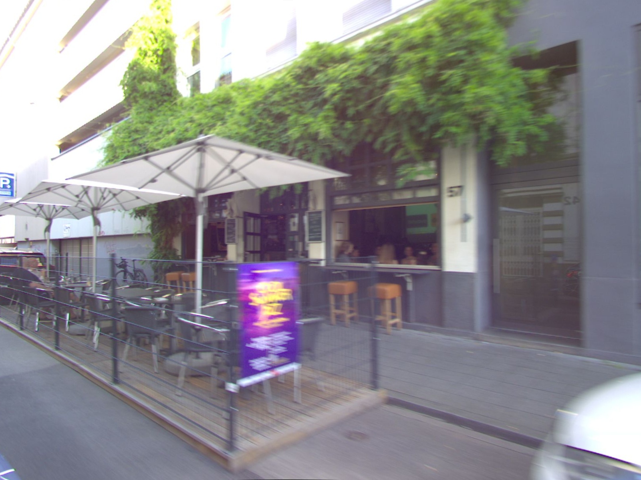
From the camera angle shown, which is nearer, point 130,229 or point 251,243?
point 251,243

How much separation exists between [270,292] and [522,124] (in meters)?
7.25

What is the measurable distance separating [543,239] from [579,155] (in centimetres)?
118

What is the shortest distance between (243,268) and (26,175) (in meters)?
20.3

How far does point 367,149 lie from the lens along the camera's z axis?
7292 millimetres

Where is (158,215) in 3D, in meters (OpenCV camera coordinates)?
(-4.56, -0.68, 10.94)

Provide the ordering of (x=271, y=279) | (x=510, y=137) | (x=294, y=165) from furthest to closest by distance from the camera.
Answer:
(x=271, y=279), (x=510, y=137), (x=294, y=165)

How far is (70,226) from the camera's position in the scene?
1700cm

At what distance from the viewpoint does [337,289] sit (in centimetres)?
686

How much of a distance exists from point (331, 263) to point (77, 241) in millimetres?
15643

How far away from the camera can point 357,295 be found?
7333 mm

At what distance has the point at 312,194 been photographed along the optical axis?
7.83m

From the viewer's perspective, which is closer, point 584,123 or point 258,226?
point 584,123

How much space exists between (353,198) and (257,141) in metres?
4.30

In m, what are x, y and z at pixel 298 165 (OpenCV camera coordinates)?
(-0.27, -0.87, 4.75)

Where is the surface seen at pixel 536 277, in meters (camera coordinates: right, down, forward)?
(3.08, 0.52, 5.98)

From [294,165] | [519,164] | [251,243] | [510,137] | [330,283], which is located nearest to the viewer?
[294,165]

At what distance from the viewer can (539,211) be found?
5950 mm

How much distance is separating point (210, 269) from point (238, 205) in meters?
1.64

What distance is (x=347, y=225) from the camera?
8403 millimetres

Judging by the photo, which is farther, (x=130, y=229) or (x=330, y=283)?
(x=130, y=229)

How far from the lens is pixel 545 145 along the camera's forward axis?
18.6ft

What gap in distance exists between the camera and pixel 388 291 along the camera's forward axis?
6.23m
